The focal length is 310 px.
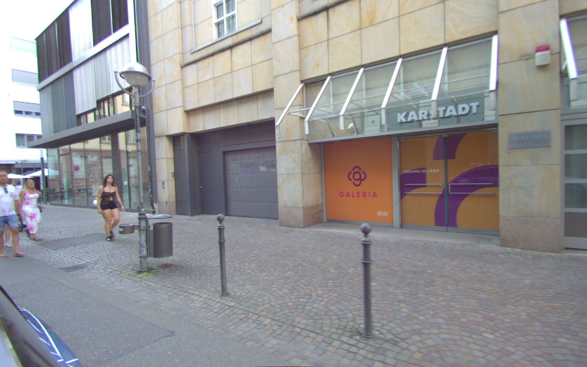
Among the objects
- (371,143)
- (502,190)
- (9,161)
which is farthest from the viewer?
(9,161)

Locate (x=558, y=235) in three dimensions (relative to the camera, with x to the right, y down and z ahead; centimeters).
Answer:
(454, 86, 514)

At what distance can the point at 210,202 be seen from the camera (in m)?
11.6

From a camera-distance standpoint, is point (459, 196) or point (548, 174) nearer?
point (548, 174)

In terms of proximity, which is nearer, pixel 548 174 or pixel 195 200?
pixel 548 174

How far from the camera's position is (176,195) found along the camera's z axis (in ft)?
40.1

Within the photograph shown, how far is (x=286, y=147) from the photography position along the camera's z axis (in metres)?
8.40

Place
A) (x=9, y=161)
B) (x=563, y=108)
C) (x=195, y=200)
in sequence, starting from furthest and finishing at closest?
(x=9, y=161) > (x=195, y=200) > (x=563, y=108)

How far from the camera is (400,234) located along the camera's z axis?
7129 millimetres

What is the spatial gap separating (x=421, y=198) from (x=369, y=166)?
1490 millimetres

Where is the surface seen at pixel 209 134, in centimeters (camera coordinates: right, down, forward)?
(-296, -175, 1142)

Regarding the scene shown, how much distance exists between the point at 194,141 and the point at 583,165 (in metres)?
10.9

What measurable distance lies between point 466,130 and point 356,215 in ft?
10.8

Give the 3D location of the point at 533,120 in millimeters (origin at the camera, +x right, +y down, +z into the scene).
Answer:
(4192, -1028, 5230)

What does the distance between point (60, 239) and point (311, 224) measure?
705cm

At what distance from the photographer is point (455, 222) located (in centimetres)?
698

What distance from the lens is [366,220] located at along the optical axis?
8.24 meters

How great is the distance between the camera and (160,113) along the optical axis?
1206 cm

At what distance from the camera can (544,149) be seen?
5156 mm

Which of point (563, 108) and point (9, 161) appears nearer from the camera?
point (563, 108)

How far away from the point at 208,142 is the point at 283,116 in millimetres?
4211

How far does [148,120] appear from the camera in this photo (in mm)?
12286

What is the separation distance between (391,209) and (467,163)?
2.02m
